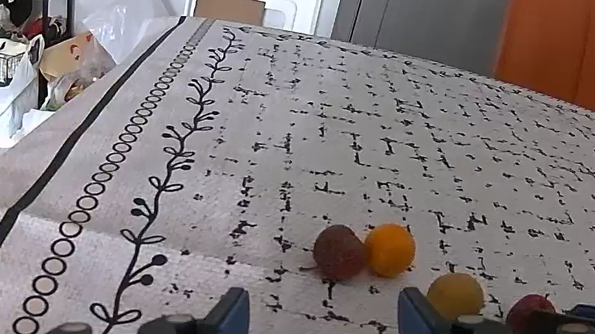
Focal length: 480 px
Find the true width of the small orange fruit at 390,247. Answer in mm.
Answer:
About 23mm.
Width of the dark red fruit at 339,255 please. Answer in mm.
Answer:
About 23mm.
